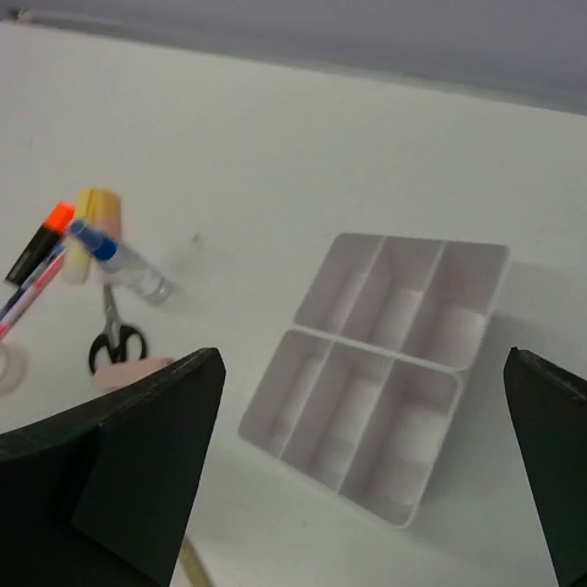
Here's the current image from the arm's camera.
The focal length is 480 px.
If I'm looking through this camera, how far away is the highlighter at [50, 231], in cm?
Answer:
53.3 centimetres
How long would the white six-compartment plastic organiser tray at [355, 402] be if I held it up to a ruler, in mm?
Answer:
219 millimetres
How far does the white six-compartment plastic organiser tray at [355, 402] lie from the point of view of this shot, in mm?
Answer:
425 millimetres
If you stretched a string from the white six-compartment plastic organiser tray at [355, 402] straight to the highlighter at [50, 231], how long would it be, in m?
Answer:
0.394 metres
